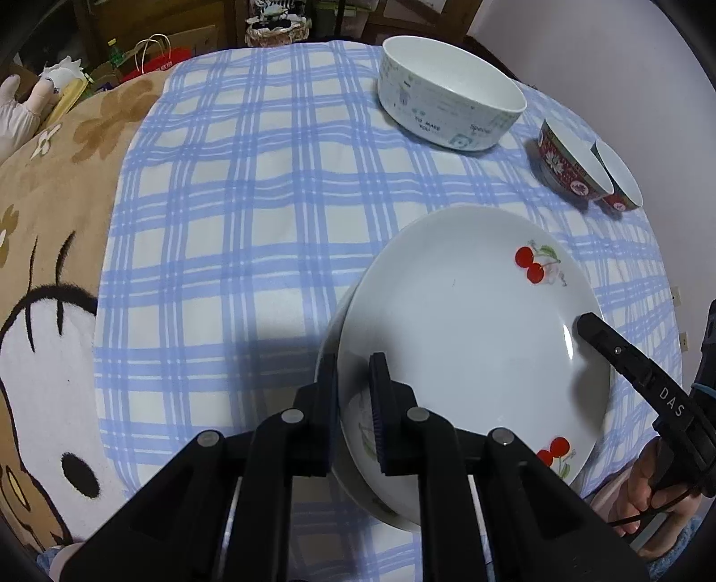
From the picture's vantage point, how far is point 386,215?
19.0cm

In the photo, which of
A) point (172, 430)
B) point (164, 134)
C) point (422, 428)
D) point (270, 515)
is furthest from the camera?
point (164, 134)

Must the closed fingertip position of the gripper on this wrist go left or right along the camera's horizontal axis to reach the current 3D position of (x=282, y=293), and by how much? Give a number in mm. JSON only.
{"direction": "left", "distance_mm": 43}

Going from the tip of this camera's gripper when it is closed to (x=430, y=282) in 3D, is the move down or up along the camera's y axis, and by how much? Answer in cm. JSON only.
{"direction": "up", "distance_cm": 4.0}

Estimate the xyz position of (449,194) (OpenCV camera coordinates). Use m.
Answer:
(0.078, -0.080, 0.205)

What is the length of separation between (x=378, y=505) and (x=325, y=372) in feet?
0.268

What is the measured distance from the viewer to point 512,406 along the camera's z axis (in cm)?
14.3

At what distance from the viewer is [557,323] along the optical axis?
0.519 feet

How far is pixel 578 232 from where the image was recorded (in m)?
0.219

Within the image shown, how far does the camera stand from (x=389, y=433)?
0.070m

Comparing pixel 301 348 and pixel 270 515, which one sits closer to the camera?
pixel 270 515

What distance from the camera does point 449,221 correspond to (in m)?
0.141

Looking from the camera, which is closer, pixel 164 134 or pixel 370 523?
pixel 370 523

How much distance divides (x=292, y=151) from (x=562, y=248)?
8.43 inches

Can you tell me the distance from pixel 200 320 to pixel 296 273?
6.8cm

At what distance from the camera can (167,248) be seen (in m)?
0.160

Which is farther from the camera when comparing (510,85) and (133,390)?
(510,85)

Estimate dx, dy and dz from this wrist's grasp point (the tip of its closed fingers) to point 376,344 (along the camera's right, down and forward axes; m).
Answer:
(0.011, -0.010, -0.003)

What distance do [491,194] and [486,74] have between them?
161 mm

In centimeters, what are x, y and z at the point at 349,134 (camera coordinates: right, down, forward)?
(-0.4, -13.3, 20.7)

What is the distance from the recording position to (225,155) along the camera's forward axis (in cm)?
18.6

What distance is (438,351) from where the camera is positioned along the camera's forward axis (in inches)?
5.62

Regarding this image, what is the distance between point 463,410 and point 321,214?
0.153 meters

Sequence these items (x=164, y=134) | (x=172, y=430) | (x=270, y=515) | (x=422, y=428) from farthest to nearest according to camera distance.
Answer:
1. (x=164, y=134)
2. (x=172, y=430)
3. (x=422, y=428)
4. (x=270, y=515)

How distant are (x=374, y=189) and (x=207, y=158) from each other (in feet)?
0.453

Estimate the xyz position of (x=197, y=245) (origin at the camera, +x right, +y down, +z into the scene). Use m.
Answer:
(-0.106, -0.032, 0.163)

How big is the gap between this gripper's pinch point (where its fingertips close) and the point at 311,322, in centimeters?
4.3
